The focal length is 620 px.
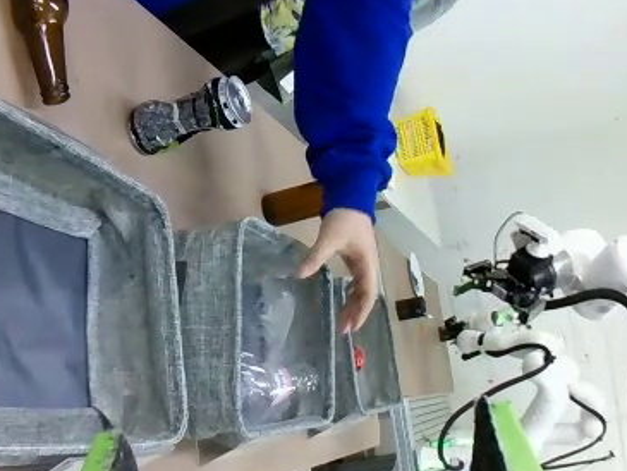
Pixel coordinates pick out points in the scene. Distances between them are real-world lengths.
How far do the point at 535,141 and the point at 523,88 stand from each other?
619 mm

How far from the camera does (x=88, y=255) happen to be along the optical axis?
0.541 metres

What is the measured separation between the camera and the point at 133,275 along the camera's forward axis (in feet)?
1.823

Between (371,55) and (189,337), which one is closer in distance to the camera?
(189,337)

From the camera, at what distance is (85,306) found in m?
0.521

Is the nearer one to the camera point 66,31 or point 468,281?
point 66,31

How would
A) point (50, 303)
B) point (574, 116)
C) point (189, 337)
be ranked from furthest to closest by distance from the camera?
point (574, 116) → point (189, 337) → point (50, 303)

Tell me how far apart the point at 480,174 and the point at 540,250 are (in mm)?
2574

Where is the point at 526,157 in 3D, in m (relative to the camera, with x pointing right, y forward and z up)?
(1.222, 3.429, 0.454)

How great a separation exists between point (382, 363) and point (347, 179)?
0.563 metres

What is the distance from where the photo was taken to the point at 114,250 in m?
0.558

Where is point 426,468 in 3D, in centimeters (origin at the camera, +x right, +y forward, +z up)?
(39.2, 199.8, -78.5)

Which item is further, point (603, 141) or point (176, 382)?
point (603, 141)

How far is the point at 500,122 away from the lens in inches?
124.51

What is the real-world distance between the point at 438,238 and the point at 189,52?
2.331 m

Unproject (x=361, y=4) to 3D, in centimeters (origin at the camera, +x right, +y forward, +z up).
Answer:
(6.1, 73.6, 28.6)

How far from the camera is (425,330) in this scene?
8.319ft

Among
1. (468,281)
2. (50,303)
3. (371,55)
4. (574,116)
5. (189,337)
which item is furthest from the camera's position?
(574,116)

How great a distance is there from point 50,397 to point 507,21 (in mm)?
2377

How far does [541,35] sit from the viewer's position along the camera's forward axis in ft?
8.060

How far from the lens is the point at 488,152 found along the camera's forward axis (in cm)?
348.3

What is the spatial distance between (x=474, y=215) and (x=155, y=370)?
3156 mm

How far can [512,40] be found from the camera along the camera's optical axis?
248.0cm
